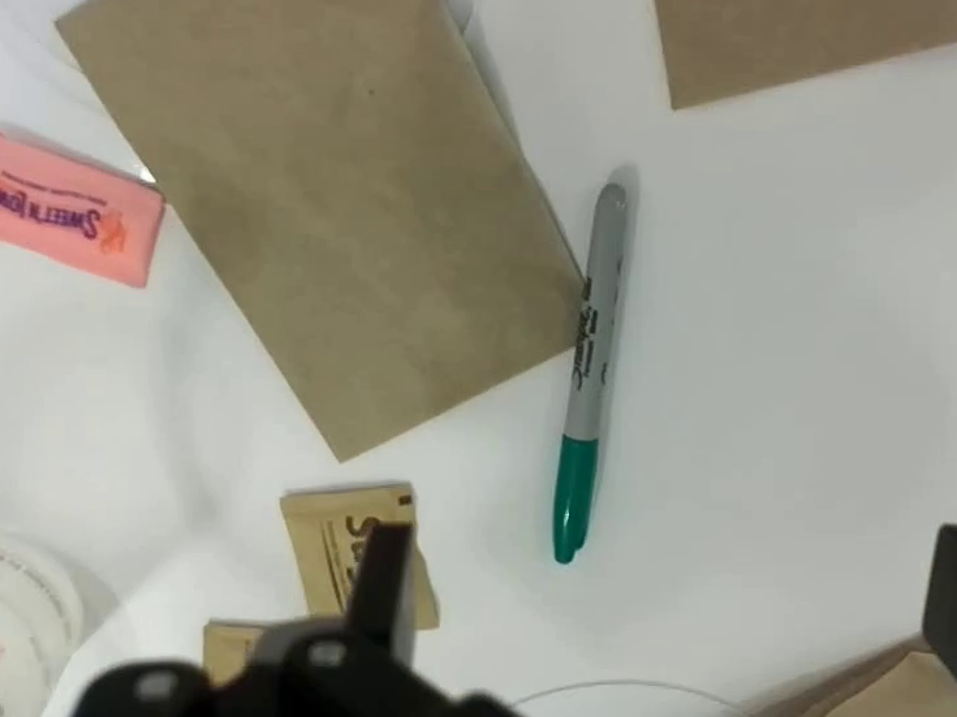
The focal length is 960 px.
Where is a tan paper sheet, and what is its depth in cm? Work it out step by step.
Pixel: (379, 228)
Edges: (197, 242), (493, 86)
Size in the image = sqrt((493 - 197)**2 + (242 - 86)**2) = 335 px
Actual size ~ 10.7 cm
Distance = focal length * actual size / size in the image = 960 * 10.7 / 335 = 30.7 cm
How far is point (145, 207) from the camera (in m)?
0.31
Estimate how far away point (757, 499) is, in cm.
35.3
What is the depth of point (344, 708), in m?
0.10
